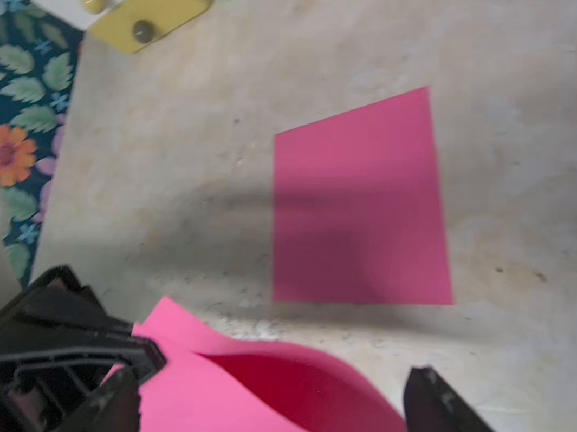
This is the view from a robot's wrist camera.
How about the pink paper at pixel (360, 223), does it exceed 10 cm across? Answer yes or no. yes
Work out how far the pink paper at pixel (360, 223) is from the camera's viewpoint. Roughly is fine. about 0.28 m
